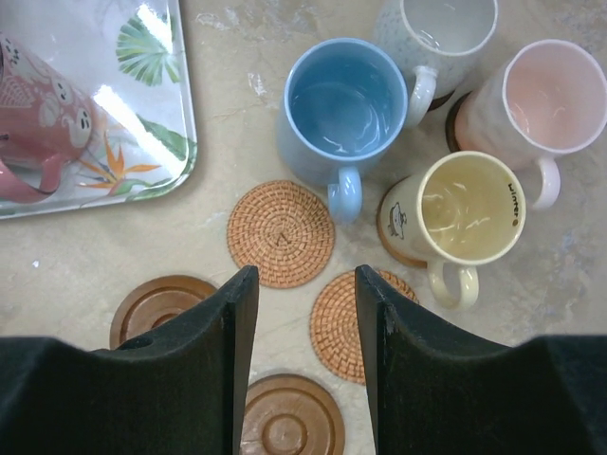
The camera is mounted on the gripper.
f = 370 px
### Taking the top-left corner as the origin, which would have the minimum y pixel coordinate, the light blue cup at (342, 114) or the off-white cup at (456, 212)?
the light blue cup

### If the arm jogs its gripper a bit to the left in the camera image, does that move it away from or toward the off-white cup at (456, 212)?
away from

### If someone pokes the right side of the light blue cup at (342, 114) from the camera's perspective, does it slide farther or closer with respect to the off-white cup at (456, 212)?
farther

